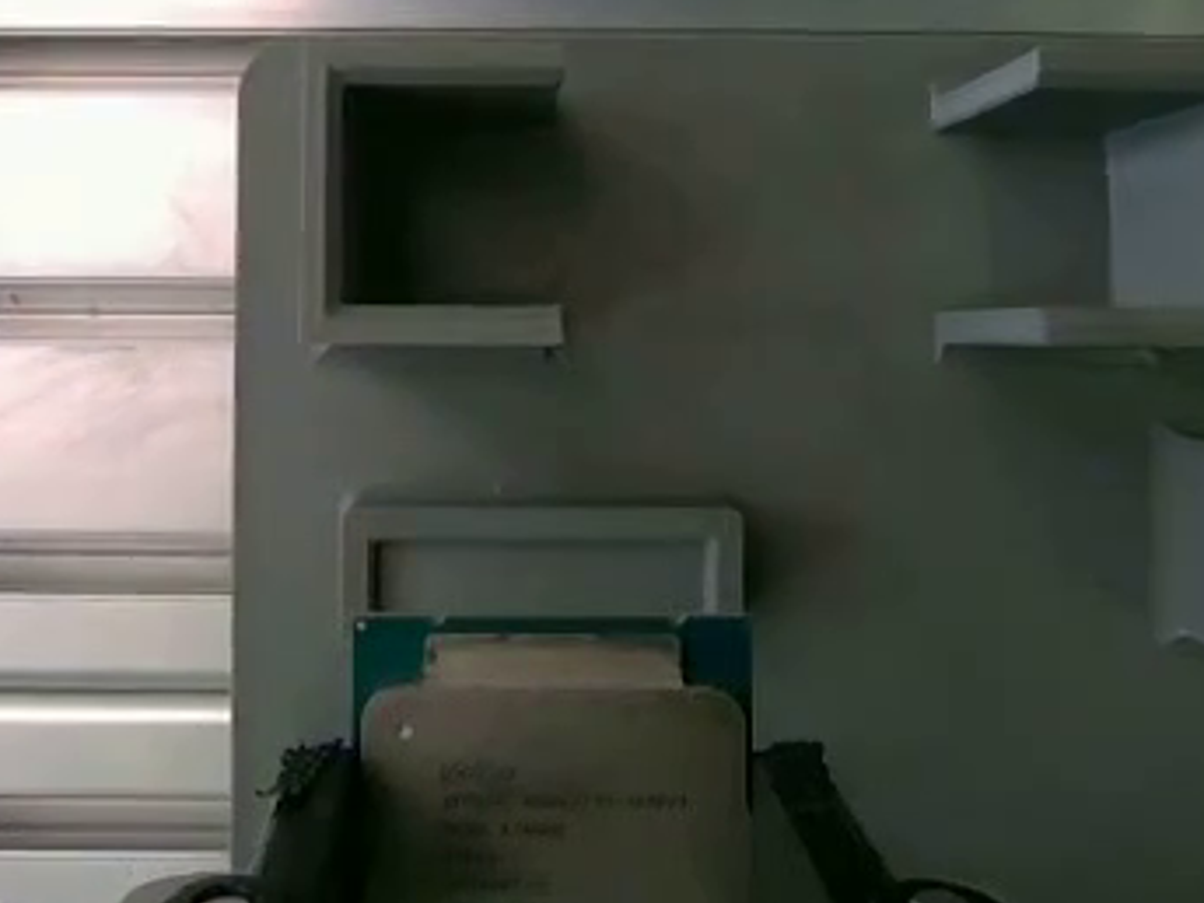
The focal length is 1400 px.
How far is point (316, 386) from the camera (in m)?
0.21
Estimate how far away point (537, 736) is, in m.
0.15
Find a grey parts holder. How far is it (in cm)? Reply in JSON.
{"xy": [1146, 197], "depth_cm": 20.3}
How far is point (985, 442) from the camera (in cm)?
21.3
